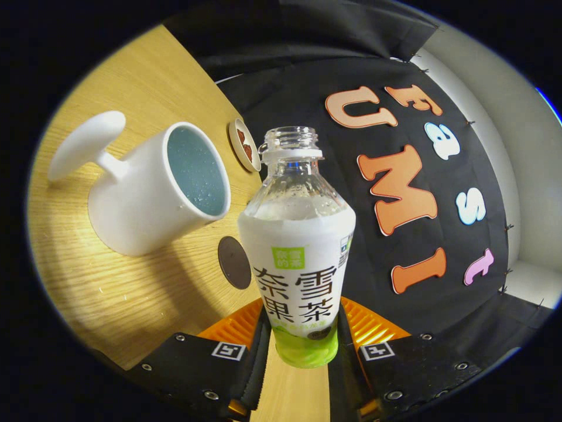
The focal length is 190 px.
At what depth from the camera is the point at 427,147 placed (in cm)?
63.4

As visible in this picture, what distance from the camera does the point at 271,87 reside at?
0.773 m

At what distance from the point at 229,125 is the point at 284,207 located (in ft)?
1.671

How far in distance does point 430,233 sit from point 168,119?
2.962ft

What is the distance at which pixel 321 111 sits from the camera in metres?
0.722

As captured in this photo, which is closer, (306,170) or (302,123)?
(306,170)

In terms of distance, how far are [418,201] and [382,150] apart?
27.7cm

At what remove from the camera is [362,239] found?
2.110ft

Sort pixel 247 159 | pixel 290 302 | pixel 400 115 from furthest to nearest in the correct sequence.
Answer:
pixel 400 115, pixel 247 159, pixel 290 302

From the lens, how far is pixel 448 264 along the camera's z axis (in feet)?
1.874

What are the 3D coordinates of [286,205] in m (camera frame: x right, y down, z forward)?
(0.002, -0.003, 0.080)

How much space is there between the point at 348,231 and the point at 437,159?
0.904 m

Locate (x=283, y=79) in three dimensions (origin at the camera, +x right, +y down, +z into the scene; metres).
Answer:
(-0.017, -0.781, 0.768)

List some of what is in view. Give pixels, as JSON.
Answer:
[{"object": "clear plastic bottle", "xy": [297, 246]}, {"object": "counter", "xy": [119, 304]}, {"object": "dark round coaster", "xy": [234, 262]}, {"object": "smooth white cup", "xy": [157, 187]}, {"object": "small round dish", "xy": [244, 145]}]

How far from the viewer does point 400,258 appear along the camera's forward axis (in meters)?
0.612

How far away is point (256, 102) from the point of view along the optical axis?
0.780 m

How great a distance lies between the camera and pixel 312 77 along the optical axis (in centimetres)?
75.0

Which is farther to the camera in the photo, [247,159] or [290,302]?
[247,159]
